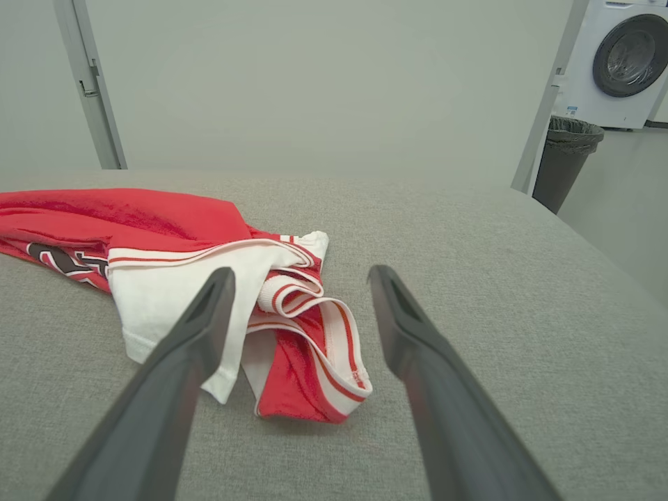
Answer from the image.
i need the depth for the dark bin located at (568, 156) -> 45.4 in.
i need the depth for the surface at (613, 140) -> 103.9 in.
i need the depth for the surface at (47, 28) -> 24.2 in.
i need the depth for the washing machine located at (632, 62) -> 100.2 in.
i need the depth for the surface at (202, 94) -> 27.6 in.
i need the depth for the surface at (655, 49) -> 97.6 in.
